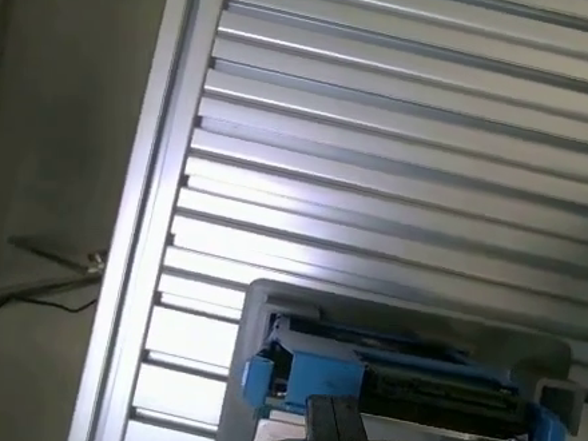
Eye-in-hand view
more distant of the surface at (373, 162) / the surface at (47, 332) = surface at (47, 332)
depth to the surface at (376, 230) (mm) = 345
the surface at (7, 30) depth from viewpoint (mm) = 1215
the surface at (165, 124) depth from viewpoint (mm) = 357
